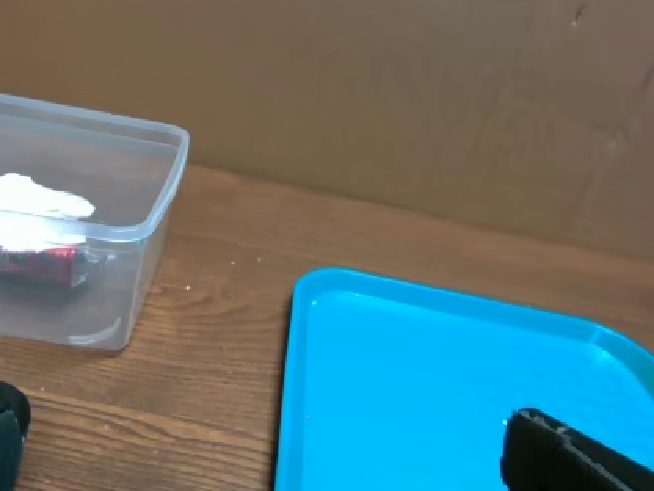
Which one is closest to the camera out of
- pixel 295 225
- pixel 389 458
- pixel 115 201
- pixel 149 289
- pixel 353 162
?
pixel 389 458

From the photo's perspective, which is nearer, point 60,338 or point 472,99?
point 60,338

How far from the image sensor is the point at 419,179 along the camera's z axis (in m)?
0.616

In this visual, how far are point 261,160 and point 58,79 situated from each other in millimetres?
247

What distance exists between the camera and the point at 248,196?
1.819 feet

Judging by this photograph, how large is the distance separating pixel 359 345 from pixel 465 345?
0.293ft

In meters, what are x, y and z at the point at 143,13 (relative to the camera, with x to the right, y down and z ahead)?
(-0.191, -0.242, 0.510)

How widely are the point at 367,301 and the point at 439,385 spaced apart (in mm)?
95

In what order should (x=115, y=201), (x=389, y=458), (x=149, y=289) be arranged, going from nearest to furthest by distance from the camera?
(x=389, y=458)
(x=149, y=289)
(x=115, y=201)

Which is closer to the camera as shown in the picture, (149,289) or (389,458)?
(389,458)

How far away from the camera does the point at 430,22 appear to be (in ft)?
1.727

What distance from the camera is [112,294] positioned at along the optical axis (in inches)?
11.23

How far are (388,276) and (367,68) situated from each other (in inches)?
8.87

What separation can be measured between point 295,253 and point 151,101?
0.253 m

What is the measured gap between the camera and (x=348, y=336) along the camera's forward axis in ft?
1.274

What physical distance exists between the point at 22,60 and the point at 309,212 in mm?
365

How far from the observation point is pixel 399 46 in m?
0.536

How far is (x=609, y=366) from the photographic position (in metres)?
0.442

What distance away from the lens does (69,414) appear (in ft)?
0.871

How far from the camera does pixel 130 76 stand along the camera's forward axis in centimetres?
54.2

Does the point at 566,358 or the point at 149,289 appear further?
the point at 566,358

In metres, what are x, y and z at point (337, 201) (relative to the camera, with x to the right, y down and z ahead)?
(0.011, -0.051, 0.603)

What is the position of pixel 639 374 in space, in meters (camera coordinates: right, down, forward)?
(0.247, 0.103, 0.437)
